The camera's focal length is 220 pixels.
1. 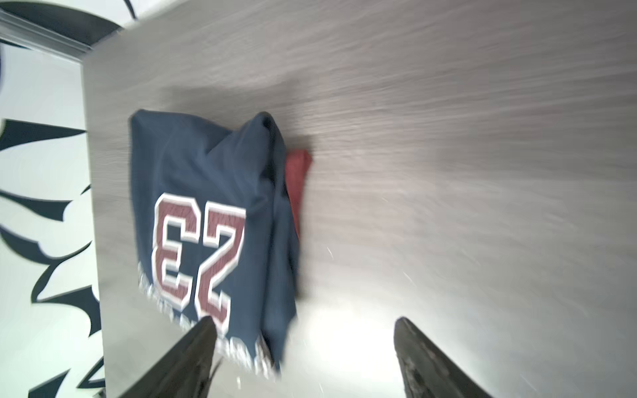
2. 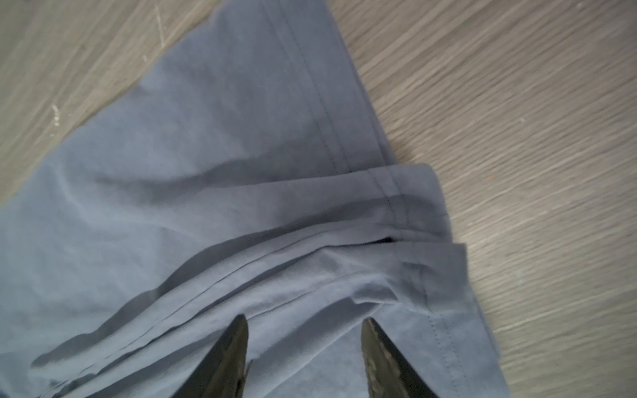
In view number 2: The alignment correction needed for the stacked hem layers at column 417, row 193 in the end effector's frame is 57 mm right and 39 mm up.
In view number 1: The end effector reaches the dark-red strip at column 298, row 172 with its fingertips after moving 6 mm left, 17 mm up and 130 mm forward.
